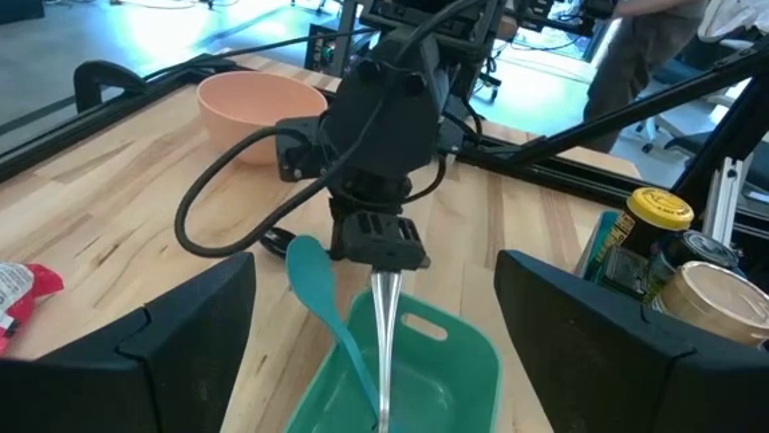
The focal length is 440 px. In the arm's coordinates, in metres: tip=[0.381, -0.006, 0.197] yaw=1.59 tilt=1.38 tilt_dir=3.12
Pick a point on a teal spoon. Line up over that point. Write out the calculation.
Teal spoon: at (308, 263)
Where the gripper would land: below the image
Error right in the image ≈ -0.010 m
Error up in the image ≈ 0.156 m
Image right, in the arm's axes = (cos(yaw), sin(yaw)) = (cos(1.59), sin(1.59)) = (-0.019, 1.000)
Image up, in the arm's axes = (-sin(yaw), cos(yaw)) = (-1.000, -0.019)
Move = error right × image right + error up × image up = -0.010 × (-0.019, 1.000) + 0.156 × (-1.000, -0.019) = (-0.156, -0.013) m
New position = tip + move = (0.381, -0.006) + (-0.156, -0.013) = (0.225, -0.019) m
Distance to move = √((-0.156)² + (-0.013)²) = 0.157 m
Already lined up (within 0.02 m)? 0.157 ≥ 0.02, so no
